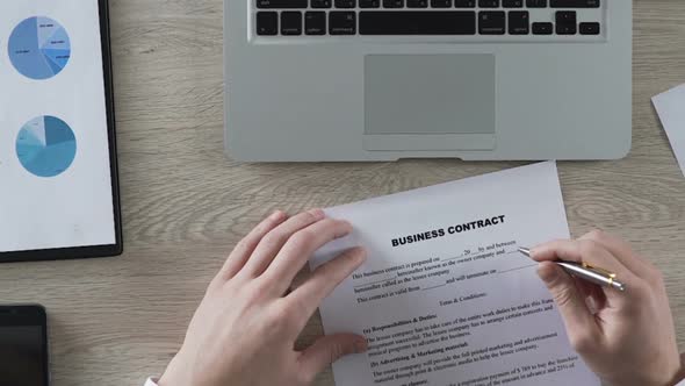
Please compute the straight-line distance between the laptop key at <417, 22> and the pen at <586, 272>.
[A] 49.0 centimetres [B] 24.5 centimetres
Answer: B
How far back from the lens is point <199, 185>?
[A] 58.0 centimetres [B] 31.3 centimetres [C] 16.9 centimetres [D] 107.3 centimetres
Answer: D
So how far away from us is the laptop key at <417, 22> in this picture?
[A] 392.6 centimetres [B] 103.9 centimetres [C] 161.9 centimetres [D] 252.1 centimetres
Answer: B
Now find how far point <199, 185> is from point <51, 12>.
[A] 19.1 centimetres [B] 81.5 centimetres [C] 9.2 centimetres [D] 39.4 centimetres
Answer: A
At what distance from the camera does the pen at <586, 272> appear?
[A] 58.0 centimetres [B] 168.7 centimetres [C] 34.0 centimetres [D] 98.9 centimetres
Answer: D
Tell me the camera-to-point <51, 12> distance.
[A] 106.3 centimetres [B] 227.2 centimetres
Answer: A
